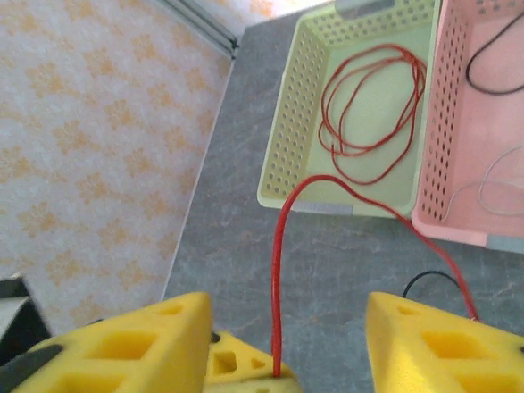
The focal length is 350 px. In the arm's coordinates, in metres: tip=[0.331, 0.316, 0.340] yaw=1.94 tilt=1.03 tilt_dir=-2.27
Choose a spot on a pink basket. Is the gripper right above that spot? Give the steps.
Pink basket: at (473, 126)
Going straight down, the gripper lands at: (503, 319)
Offset right in the picture ≈ 0.013 m, after correcting for the viewing angle (in raw pixels, the point is left of the landing spot)
Offset up in the picture ≈ 0.203 m
Picture right, in the arm's axes = (cos(yaw), sin(yaw)) = (cos(1.94), sin(1.94)) = (-0.361, 0.933)
Picture up, in the arm's axes = (-sin(yaw), cos(yaw)) = (-0.933, -0.361)
Move = offset right × picture right + offset up × picture up = 0.013 × (-0.361, 0.933) + 0.203 × (-0.933, -0.361) = (-0.194, -0.061) m
Target = tip + move = (0.331, 0.316) + (-0.194, -0.061) = (0.137, 0.255) m
Distance to move = √((-0.194)² + (-0.061)²) = 0.203 m
Lined up (within 0.02 m)? 0.203 ≥ 0.02, so no
